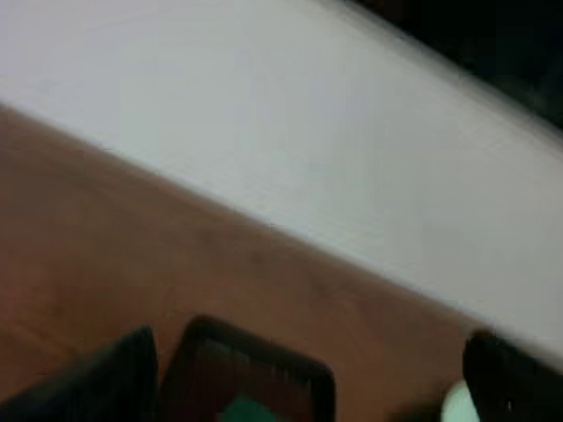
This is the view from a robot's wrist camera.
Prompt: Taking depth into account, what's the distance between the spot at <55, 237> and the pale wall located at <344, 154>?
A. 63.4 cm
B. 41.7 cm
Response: B. 41.7 cm

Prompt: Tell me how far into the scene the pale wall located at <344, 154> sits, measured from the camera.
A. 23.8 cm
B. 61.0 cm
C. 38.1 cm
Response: B. 61.0 cm

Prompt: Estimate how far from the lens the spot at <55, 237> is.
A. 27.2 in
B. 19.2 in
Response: B. 19.2 in

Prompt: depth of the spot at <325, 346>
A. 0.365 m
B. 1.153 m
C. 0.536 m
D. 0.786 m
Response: C. 0.536 m

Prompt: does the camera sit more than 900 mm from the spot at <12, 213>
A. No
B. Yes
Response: A. No

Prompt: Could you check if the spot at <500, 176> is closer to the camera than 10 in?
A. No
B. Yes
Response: A. No

